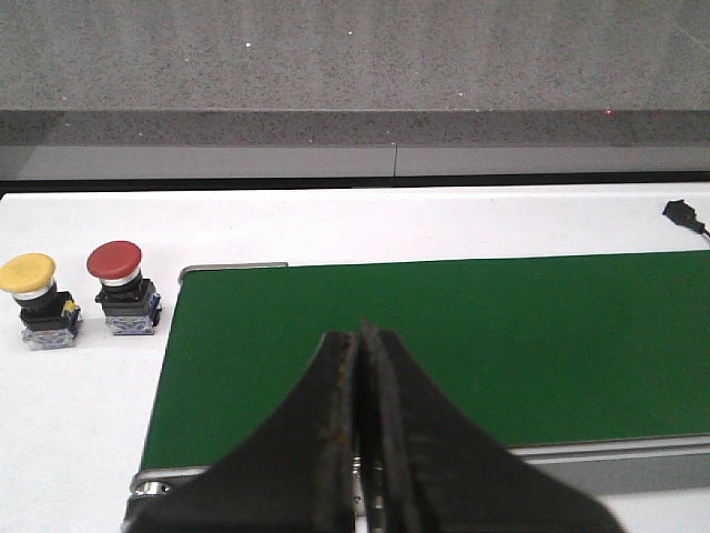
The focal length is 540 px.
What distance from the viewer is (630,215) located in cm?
57.1

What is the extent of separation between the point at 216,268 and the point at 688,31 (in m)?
0.666

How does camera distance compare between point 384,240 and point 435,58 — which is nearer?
point 384,240

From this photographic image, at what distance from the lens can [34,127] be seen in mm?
532

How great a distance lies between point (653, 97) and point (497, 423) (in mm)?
414

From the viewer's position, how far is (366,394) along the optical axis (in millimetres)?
110

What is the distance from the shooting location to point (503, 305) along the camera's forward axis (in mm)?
385

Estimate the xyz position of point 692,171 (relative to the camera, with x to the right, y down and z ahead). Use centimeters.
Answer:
(37.9, -7.9, 61.7)

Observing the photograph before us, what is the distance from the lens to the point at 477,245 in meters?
0.533

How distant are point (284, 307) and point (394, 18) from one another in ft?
1.583

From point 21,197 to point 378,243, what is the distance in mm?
379

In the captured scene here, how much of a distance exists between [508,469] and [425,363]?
28.9 cm

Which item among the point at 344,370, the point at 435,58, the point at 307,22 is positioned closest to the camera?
the point at 344,370

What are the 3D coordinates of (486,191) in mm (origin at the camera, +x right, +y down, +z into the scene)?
(143, -55, 598)

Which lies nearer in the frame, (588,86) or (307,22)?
(588,86)

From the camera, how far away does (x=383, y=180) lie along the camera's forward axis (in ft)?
1.985

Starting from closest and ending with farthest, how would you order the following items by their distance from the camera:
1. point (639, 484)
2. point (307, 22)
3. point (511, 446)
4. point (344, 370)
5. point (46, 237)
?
point (344, 370) → point (511, 446) → point (639, 484) → point (46, 237) → point (307, 22)

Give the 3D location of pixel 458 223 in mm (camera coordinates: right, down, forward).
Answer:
(105, -19, 558)

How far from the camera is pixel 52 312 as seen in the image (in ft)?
1.362

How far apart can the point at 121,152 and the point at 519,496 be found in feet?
1.884

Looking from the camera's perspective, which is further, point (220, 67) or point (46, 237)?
point (220, 67)

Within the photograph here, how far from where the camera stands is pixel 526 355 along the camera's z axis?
35.3cm

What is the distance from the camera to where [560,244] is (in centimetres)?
53.6
